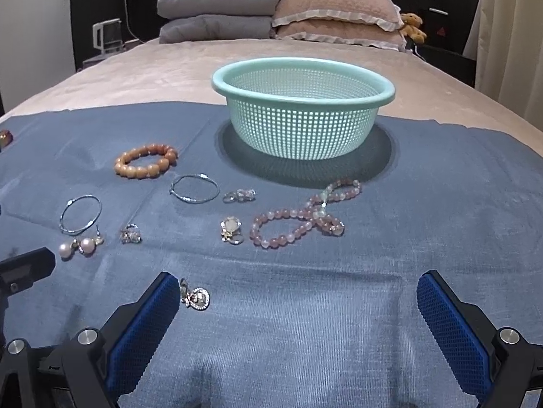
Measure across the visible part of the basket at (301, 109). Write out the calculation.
Real span ~ 15.1 cm
Edges: (227, 102), (376, 115)
Apparent span = sqrt((376 - 227)**2 + (115 - 102)**2) = 150 px
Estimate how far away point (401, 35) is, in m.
1.292
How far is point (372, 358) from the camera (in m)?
0.142
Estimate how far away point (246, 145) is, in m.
0.330
